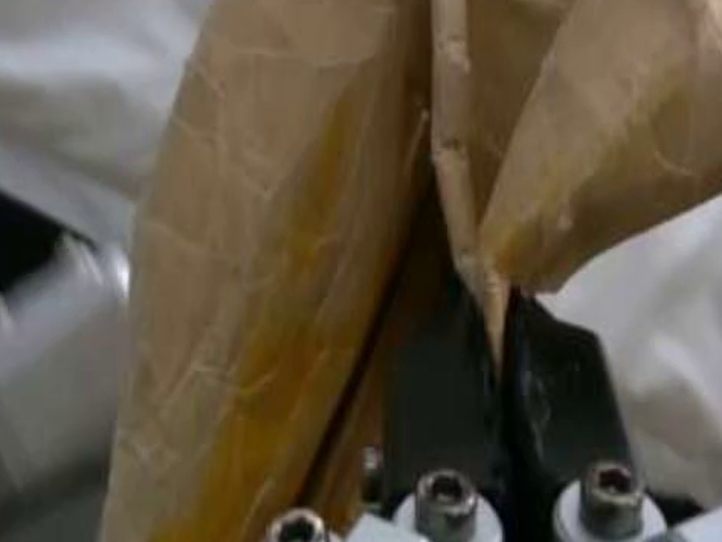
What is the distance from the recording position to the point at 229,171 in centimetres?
15.2

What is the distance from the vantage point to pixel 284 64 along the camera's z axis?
147 millimetres

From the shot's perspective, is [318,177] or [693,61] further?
[318,177]

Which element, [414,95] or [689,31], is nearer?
[689,31]

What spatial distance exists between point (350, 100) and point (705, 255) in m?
0.54

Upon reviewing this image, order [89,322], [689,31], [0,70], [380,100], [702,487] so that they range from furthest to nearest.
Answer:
1. [702,487]
2. [0,70]
3. [89,322]
4. [380,100]
5. [689,31]

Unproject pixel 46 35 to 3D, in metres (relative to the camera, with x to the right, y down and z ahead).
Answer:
(-0.211, -0.118, 0.523)

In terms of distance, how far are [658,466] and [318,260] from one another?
584 millimetres

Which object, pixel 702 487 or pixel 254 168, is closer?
pixel 254 168

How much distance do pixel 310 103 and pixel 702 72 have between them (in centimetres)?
7.1

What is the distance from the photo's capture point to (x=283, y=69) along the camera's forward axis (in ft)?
0.48

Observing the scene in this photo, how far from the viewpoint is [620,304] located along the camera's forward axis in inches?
23.05

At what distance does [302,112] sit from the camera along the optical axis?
14.6cm

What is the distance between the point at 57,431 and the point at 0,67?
1.257ft

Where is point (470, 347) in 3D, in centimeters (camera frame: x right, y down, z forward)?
(1.8, 0.9, 12.0)

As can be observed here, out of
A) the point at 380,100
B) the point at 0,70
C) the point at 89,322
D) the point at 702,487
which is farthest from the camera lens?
the point at 702,487

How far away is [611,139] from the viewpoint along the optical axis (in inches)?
4.81

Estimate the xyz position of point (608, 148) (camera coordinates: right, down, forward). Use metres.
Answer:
(0.042, -0.015, 0.123)

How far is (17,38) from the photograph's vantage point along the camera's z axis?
0.52 m

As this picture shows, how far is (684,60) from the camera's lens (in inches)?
4.64

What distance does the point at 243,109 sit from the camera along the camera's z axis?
151mm
